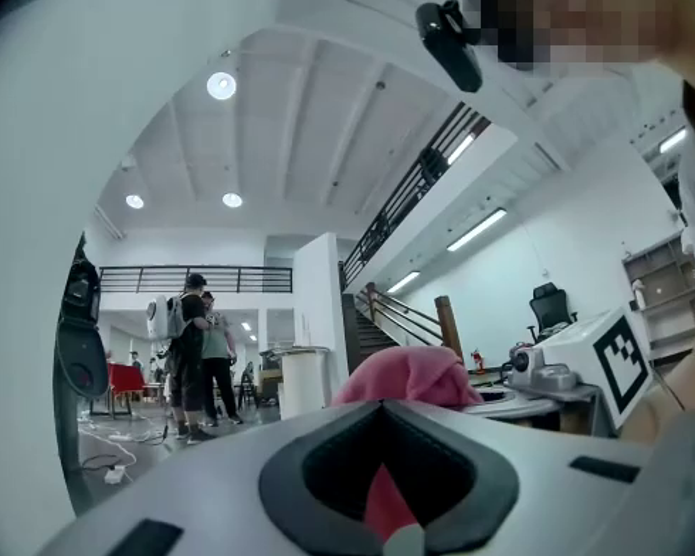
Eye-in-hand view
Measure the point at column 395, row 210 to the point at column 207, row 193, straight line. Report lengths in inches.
223.2 inches
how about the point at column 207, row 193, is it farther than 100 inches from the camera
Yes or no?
yes
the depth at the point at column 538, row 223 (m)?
2.354 meters
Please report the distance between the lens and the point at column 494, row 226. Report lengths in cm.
311.4 centimeters
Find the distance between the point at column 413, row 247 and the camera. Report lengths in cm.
372.0 centimeters
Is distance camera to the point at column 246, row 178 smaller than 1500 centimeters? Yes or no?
yes
